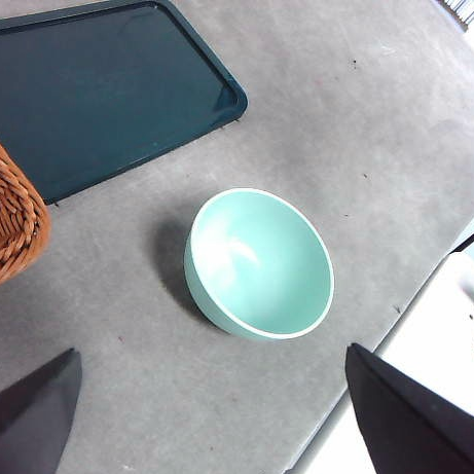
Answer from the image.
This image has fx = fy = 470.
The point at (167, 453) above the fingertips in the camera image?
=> No.
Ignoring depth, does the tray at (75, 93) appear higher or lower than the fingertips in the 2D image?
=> Higher.
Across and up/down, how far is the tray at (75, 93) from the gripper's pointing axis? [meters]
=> 0.119 m to the left, 0.055 m up.
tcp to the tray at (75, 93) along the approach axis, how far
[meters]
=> Roughly 0.312 m.
